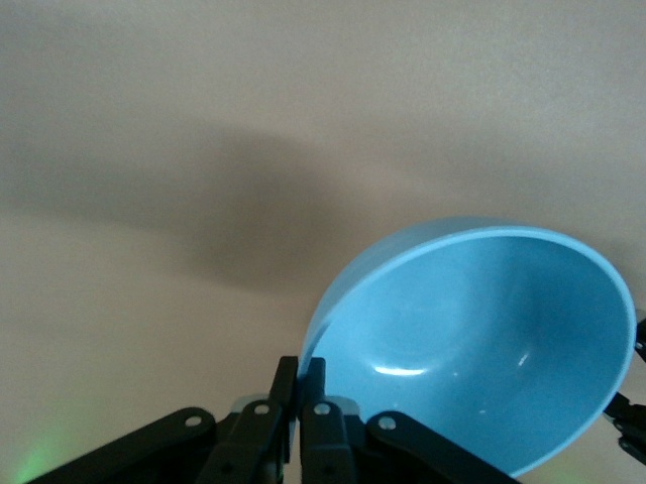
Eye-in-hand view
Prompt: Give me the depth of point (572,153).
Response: The depth is 31.9 cm.

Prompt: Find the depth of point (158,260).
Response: That's 34.1 cm.

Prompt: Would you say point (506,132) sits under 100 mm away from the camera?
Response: nope

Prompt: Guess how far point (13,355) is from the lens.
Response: Roughly 37.6 cm from the viewpoint.

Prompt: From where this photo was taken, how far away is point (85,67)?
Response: Around 27.2 cm.

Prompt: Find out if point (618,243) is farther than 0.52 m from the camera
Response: nope

